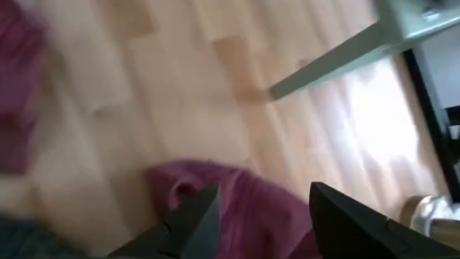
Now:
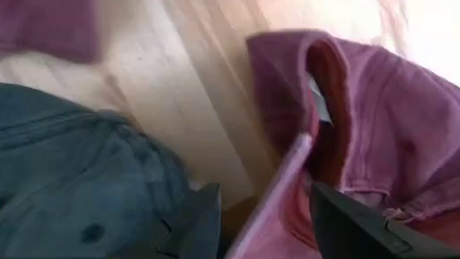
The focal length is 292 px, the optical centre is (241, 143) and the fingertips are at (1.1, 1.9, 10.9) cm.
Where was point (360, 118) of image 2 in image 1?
[234, 217]
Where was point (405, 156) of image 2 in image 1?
[266, 244]
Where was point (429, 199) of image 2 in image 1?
out of view
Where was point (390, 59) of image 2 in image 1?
[250, 178]
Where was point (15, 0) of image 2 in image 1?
out of view
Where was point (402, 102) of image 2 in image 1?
[258, 208]
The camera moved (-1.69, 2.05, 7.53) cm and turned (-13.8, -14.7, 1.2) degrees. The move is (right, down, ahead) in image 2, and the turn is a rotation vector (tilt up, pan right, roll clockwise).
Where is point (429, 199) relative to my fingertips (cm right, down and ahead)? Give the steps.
Match in image 1: out of view, so can't triangulate
Depth: about 17.7 cm
Right of the camera = (x - centre x) * depth / focal length = (429 - 241) * 17.7 / 292 = 11.4 cm
Down from the camera = (y - centre y) * depth / focal length = (199 - 143) * 17.7 / 292 = 3.4 cm
Offset = (right, down, depth) - fingertips = (11.4, 3.4, 17.7) - (1.1, 1.9, 10.9) = (10.3, 1.5, 6.8) cm
If I closed now, would that point be between the fingertips? no
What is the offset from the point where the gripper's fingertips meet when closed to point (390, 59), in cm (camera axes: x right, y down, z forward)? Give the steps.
Match in image 1: (250, 178)
Lens distortion: small
With the camera's turn undone = (250, 178) rotated by (13.8, 14.7, -1.2) degrees = (328, 106)
Disparity in x = 328 - 390 = -62 px
Pixels from centre = 328 - 241 = 87 px
Depth = (focal length * move right - pixels from centre * move ahead) / disparity = (292 * (-1.69) - 87 * 7.53) / (-62) = (-493.48 - 655.11) / (-62) = -1148.59 / (-62) = 18.5 cm
Right of the camera = (x - centre x) * depth / focal length = (390 - 241) * 18.5 / 292 = 9.4 cm
Down from the camera = (y - centre y) * depth / focal length = (59 - 143) * 18.5 / 292 = -5.3 cm
Offset = (right, down, depth) - fingertips = (9.4, -5.3, 18.5) - (1.1, 1.9, 10.9) = (8.3, -7.2, 7.6) cm
If I closed now, would that point be between the fingertips? no
